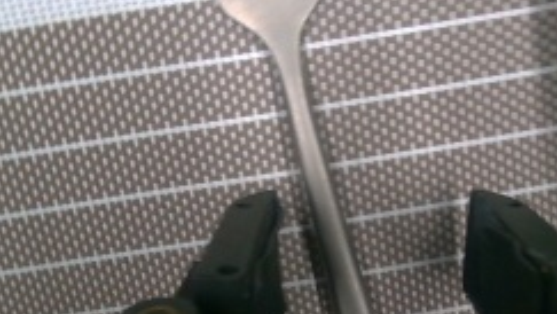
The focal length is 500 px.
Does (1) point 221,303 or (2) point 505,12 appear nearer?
(1) point 221,303

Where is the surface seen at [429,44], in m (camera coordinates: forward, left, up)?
(0.104, -0.032, 0.023)

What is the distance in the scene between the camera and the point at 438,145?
10.6 cm

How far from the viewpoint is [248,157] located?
0.110 meters

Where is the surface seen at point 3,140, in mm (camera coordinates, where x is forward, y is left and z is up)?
(114, 58, 3)

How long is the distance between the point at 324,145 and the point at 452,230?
35mm

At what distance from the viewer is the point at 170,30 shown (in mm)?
107

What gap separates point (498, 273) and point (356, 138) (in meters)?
0.043

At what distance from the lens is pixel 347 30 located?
10.4 cm

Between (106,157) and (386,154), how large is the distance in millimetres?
61

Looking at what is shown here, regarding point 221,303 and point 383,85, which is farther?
point 383,85

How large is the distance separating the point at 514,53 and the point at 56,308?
118mm

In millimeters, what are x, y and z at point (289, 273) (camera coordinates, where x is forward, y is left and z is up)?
(113, -3, -27)

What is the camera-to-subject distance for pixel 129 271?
0.117 metres

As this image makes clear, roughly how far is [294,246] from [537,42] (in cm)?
6.8

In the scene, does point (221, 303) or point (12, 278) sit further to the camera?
point (12, 278)

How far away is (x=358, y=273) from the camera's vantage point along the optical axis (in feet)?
0.359

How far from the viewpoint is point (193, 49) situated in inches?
4.23

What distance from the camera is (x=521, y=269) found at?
67 millimetres

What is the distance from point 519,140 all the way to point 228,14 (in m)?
0.067

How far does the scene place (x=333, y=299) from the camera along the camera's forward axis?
11.0cm
